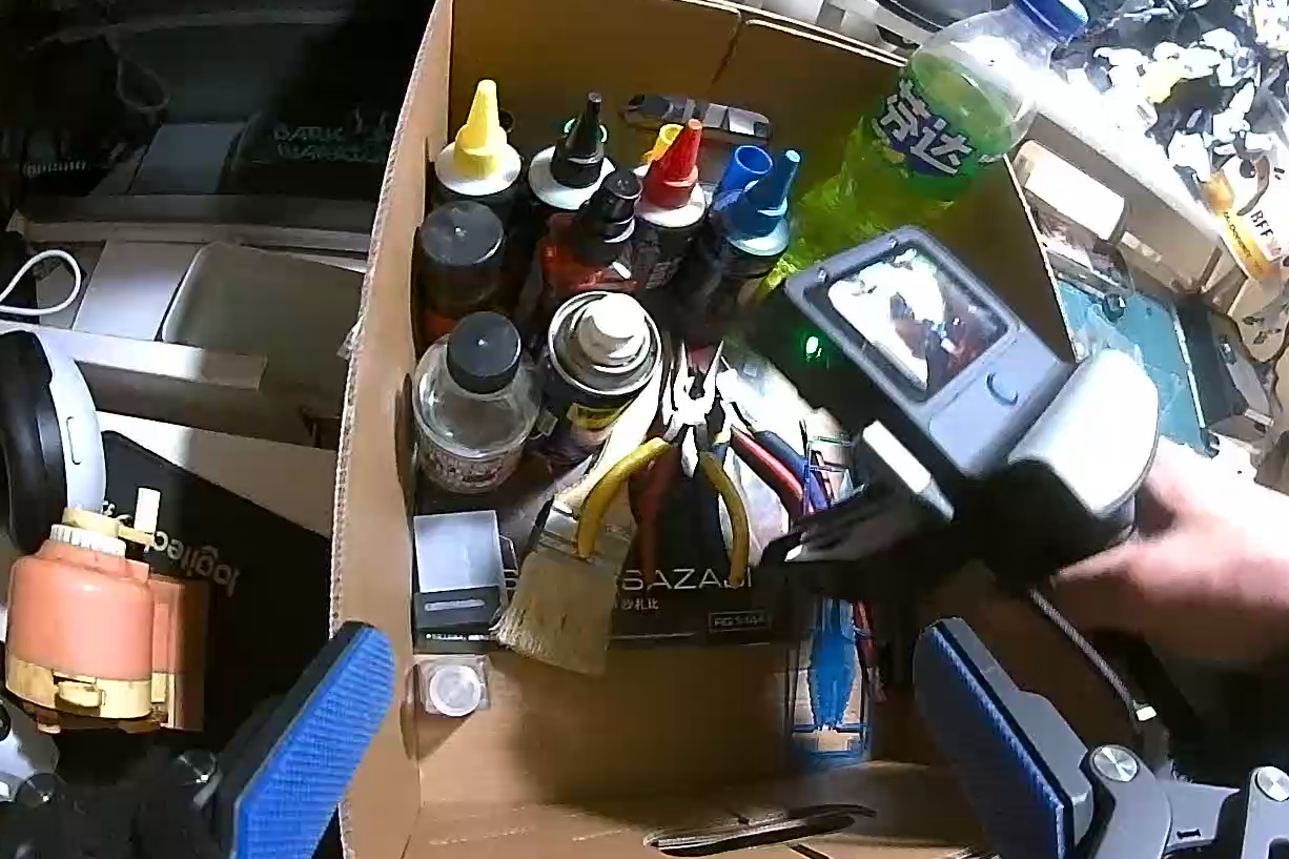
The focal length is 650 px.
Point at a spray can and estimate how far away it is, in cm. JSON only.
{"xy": [600, 336], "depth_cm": 21.6}
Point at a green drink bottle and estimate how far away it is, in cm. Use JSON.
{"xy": [962, 104], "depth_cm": 21.9}
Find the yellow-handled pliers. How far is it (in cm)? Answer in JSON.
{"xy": [688, 408], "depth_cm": 32.4}
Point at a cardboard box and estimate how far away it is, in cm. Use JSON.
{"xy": [507, 830], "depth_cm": 21.3}
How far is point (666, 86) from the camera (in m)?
0.281
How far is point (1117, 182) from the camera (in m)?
0.444
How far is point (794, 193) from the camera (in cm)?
34.3
